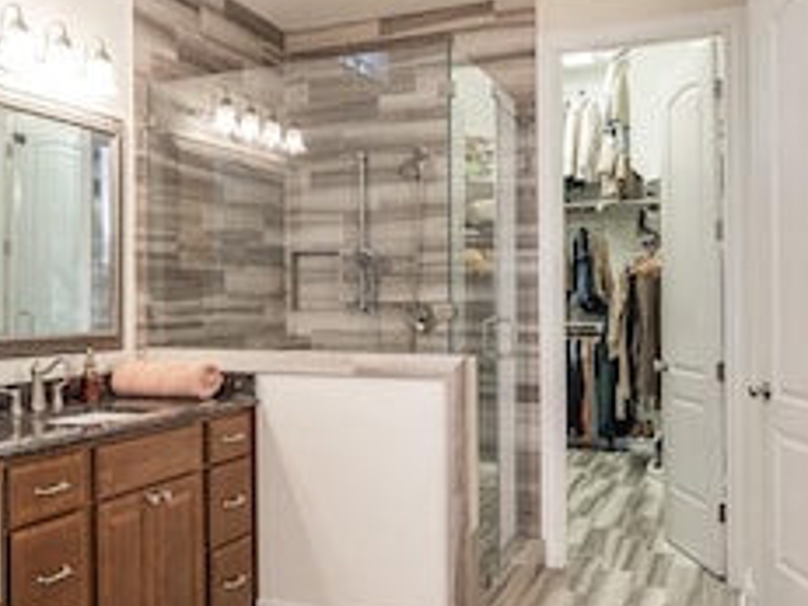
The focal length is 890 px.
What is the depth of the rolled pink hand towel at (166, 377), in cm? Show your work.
Opposite edges: (109, 378), (224, 380)
Actual size ≈ 41.2 cm
Size in the image = √((224 - 109)² + (380 - 378)²) = 115 px
Depth = focal length × actual size / size in the image = 890 × 41.2 / 115 = 318.9 cm
